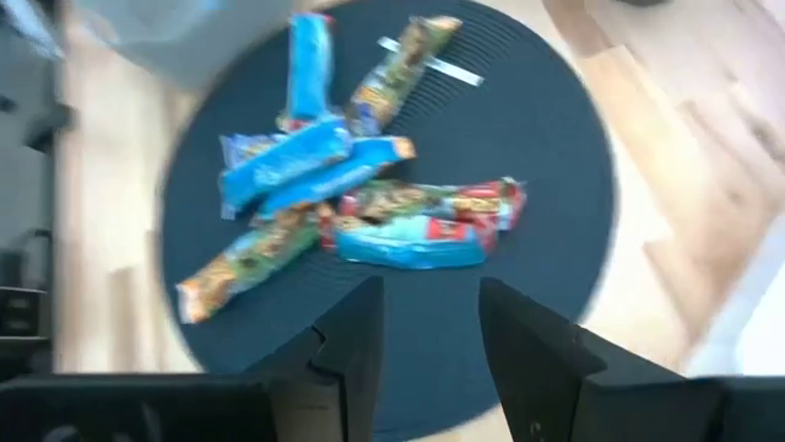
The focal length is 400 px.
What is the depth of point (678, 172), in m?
0.272
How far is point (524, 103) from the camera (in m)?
0.310
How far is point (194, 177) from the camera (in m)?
0.365
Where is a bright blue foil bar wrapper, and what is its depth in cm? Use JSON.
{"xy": [317, 146], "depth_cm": 29.2}
